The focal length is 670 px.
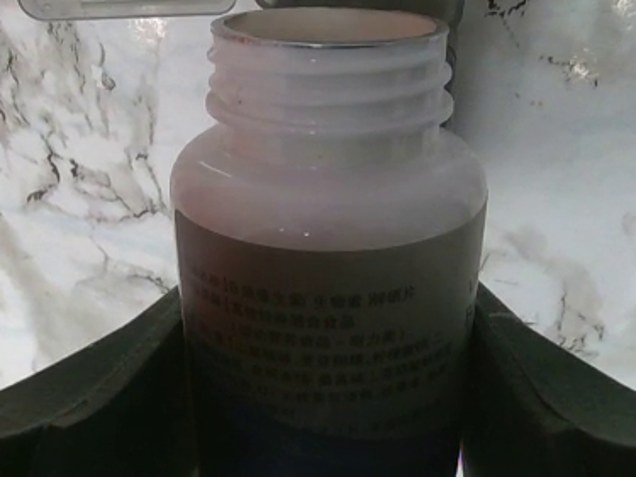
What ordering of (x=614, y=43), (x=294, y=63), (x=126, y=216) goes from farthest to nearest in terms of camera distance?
(x=126, y=216), (x=614, y=43), (x=294, y=63)

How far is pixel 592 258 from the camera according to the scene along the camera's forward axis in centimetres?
17.8

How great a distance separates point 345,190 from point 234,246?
0.017 metres

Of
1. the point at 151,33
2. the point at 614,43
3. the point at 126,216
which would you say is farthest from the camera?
the point at 126,216

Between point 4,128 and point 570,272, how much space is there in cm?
16.5

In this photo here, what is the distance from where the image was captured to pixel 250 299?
9.4cm

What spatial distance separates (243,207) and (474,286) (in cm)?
4.0

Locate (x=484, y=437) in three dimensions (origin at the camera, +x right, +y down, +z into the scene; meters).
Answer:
(0.022, 0.026, 0.087)

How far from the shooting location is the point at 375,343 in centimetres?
9.4

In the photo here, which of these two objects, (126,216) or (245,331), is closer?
(245,331)

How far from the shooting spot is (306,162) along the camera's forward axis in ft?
0.295

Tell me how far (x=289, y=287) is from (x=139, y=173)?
115mm

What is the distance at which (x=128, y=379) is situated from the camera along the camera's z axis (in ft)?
0.287

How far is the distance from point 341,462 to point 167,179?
113mm

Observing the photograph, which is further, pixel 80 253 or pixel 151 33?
pixel 80 253

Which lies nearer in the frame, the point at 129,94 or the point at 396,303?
the point at 396,303

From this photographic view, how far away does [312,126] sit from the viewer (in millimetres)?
88

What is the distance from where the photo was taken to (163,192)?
197mm

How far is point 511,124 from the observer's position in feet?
0.500

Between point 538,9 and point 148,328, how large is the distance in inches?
3.82

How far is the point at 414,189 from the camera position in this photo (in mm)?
90

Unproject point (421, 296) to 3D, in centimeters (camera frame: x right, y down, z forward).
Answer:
(1.5, 0.8, 9.4)

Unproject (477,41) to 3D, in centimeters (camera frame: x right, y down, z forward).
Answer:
(3.4, -4.2, 13.9)
